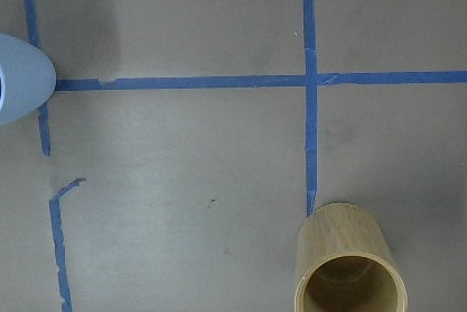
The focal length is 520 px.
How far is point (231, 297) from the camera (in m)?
0.511
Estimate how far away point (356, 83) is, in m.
0.459
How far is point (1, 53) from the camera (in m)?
0.370
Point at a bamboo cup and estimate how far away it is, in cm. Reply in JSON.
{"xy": [351, 295], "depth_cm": 45.8}
